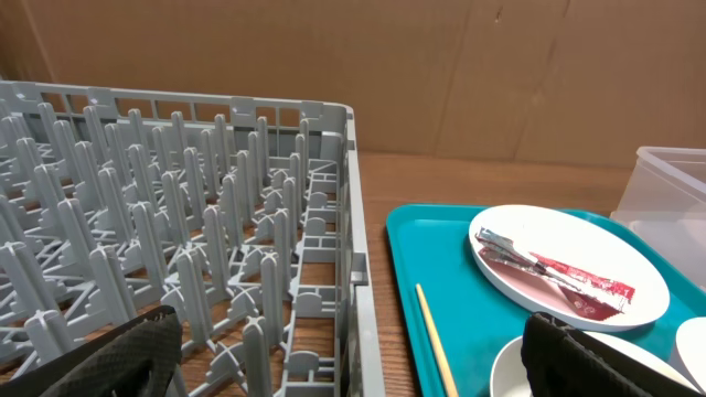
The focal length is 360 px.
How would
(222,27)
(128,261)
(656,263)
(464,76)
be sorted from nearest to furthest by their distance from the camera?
(128,261)
(656,263)
(222,27)
(464,76)

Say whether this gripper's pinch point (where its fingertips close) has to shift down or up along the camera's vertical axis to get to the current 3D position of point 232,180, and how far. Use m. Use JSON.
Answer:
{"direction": "up", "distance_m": 0.051}

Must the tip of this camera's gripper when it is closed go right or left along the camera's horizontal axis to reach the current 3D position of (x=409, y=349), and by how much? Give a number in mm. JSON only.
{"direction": "right", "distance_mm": 45}

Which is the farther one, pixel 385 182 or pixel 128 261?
pixel 385 182

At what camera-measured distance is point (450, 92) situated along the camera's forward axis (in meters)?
0.57

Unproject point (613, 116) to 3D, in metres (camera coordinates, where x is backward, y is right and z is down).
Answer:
(-0.596, 0.437, -0.140)

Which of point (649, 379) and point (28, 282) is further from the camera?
point (28, 282)

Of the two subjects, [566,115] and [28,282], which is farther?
[566,115]

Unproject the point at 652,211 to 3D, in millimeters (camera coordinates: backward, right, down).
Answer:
(-408, 344, 13)

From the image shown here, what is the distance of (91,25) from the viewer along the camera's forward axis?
1.662ft

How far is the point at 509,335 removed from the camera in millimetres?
298

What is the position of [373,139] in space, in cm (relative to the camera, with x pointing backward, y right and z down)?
(-60.7, 3.3, -10.2)

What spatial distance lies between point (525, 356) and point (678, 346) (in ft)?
0.78

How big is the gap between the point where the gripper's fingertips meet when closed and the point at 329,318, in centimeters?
21.9

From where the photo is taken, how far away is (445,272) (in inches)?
14.20

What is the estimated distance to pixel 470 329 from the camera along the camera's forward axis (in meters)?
0.30

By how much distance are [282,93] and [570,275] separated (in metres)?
0.46

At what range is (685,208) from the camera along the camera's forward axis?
36.7 centimetres

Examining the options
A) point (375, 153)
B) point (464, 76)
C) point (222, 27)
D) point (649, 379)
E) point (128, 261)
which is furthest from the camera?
point (375, 153)

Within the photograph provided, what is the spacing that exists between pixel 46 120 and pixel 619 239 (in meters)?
0.67

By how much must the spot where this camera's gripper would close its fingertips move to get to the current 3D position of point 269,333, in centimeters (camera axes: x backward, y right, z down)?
(-15.8, -5.9, 6.1)

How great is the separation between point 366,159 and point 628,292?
387mm

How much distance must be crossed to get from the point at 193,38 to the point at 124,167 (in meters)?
0.22

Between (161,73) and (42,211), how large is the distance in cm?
27.4

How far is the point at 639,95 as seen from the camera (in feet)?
1.90

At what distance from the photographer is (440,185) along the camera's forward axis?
53.0 cm

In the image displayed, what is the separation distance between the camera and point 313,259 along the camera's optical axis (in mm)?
357
